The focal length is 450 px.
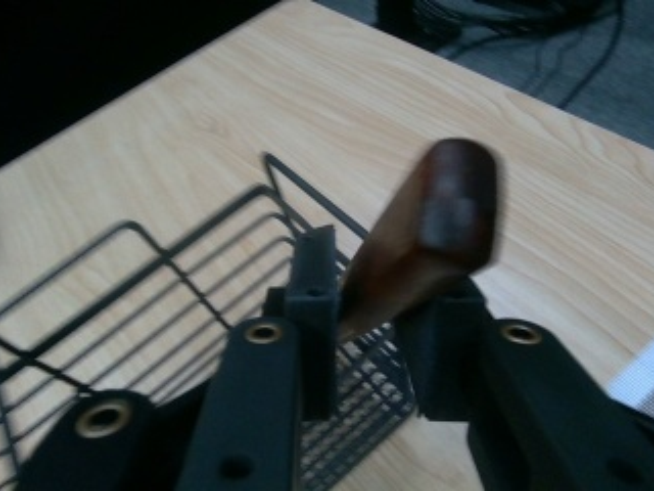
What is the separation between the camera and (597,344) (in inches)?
9.32

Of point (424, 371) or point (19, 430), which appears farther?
point (19, 430)

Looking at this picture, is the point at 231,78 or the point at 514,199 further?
the point at 231,78

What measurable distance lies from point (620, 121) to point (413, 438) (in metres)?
1.197

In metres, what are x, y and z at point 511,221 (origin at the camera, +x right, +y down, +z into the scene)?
(0.121, -0.015, 0.292)

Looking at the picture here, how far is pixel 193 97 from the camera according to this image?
456mm

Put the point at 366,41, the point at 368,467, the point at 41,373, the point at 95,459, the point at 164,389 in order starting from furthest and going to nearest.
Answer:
the point at 366,41 > the point at 41,373 > the point at 164,389 > the point at 368,467 > the point at 95,459

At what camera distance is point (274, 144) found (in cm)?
38.5

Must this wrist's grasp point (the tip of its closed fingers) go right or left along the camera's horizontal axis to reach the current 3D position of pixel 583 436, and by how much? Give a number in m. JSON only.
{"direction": "right", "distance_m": 0.022}

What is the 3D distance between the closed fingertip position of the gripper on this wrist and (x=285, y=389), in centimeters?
5.7

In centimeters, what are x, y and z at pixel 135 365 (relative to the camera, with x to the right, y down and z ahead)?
(-12.4, 7.7, 28.6)

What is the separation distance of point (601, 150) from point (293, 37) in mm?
328

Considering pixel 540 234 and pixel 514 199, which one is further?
pixel 514 199

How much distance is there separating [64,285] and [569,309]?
1.151 ft

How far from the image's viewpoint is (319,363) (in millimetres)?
78

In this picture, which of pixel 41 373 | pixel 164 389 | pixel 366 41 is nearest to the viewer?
pixel 164 389

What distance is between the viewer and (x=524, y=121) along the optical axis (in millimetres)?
342

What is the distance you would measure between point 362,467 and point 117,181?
0.322 meters

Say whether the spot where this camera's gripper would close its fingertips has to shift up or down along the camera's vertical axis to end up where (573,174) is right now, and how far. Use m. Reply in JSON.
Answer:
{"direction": "up", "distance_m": 0.055}

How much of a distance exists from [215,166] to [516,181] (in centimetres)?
24.1

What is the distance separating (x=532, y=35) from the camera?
54.50 inches

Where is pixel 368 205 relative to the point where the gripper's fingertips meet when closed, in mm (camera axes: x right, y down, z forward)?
(23, -35, 212)

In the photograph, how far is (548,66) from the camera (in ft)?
4.233

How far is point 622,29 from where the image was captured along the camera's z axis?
1.314 m

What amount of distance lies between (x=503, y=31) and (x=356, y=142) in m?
1.331

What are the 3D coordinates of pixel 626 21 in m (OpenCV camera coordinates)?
(0.897, -0.671, 1.330)

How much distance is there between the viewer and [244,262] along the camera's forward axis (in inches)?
12.35
